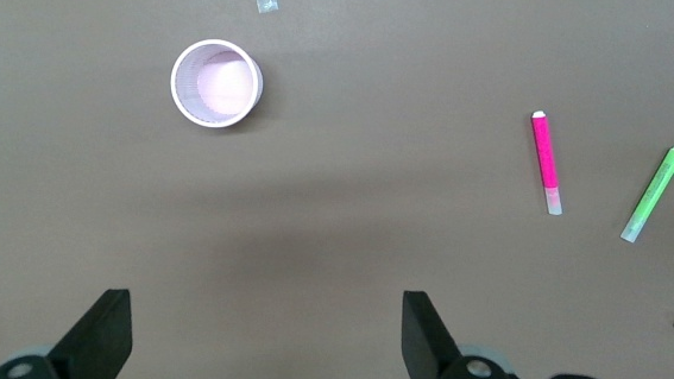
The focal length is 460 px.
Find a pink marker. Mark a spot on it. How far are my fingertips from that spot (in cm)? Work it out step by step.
Where the fingertips would meet: pixel (268, 301), depth ~ 16.4 cm
Pink marker: pixel (540, 125), depth ~ 55.9 cm
Forward = object depth - fingertip depth = 55.9 - 16.4 = 39.5 cm
Right of the fingertips ~ 30.7 cm
Down from the fingertips ~ -6.5 cm
Straight-line distance = sqrt(forward**2 + right**2 + down**2) = sqrt(39.5**2 + 30.7**2 + (-6.5)**2) = 50.4 cm
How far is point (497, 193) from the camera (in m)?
0.577
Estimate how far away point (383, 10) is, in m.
0.544
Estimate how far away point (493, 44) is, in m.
0.550
